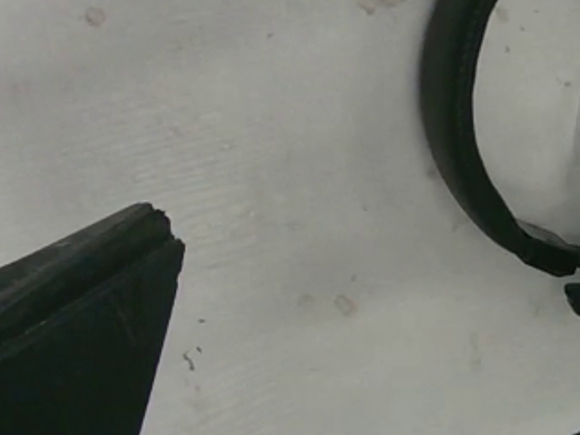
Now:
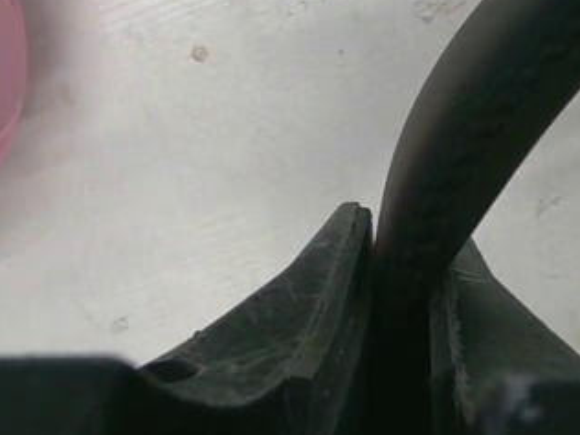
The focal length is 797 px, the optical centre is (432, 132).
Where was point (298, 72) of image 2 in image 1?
[217, 53]
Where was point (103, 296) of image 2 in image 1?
out of view
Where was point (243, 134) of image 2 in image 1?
[138, 123]
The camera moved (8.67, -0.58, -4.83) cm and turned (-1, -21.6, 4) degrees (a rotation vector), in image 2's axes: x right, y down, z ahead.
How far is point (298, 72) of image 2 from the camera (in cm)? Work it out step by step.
Same point in image 1: (217, 53)
Lens distortion: small
Without the rotation = (217, 53) rotated by (1, 21.6, -4) degrees = (517, 46)
Parallax in x = 517 - 298 = 219 px
Pixels from centre = 517 - 432 = 85 px
Depth = (focal length * move right - pixels from centre * move ahead) / parallax = (797 * 8.67 - 85 * (-4.83)) / 219 = (6909.99 - (-410.55)) / 219 = 7320.54 / 219 = 33.4 cm
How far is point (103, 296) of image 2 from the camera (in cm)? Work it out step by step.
Same point in image 1: out of view, so can't triangulate
Depth: about 34.8 cm
